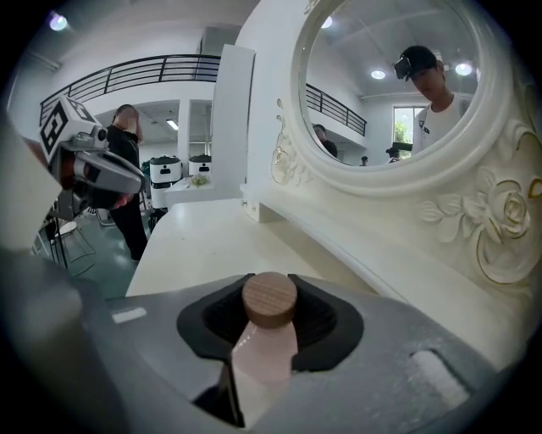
1. Check whether the distance from the camera to point (346, 154) exceeds 20 in.
no
2. Check whether the distance from the camera to point (269, 108) exceeds 30 in.
no
3. Check whether the distance from the camera to point (321, 204) exceeds 16 in.
no
4. Check whether the distance from the camera to point (204, 159) exceeds 200 in.
no
5. Check whether the distance from the camera to point (273, 203) exceeds 8 in.
yes
6. Check whether the distance from the camera to point (356, 126) exceeds 20 in.
no
7. What's the 3D distance point (269, 108) to point (204, 159)?
73.8 in
8. Is point (207, 234) nearer than 30 in to the camera or not?
yes
